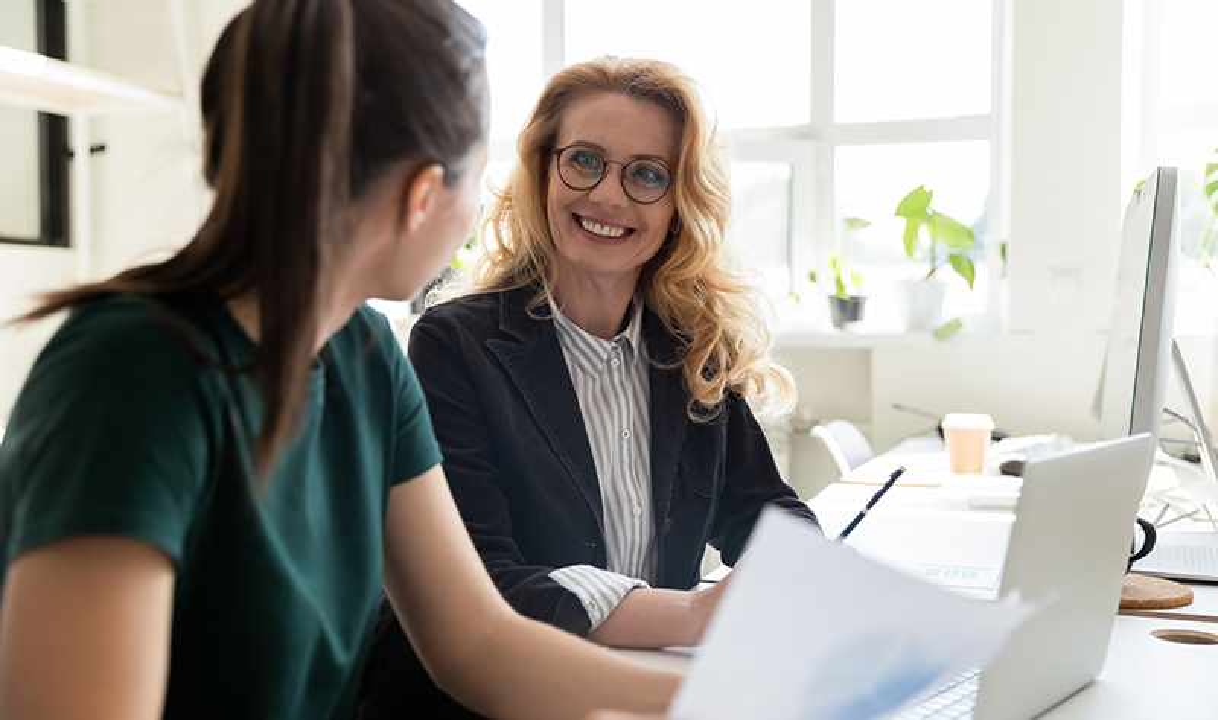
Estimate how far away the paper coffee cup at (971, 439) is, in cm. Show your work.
Edge pixels: (968, 412), (968, 473)
Real span: about 14.9 cm
Span in the image = 473 - 412 = 61 px
Focal length: about 950 px
Depth = focal length * real span / span in the image = 950 * 14.9 / 61 = 232.0 cm
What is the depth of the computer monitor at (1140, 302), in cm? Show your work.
Edge pixels: (1162, 167), (1128, 436)
Real span: about 32.8 cm
Span in the image = sqrt((1162 - 1128)^2 + (436 - 167)^2) = 271 px
Depth = focal length * real span / span in the image = 950 * 32.8 / 271 = 115.0 cm
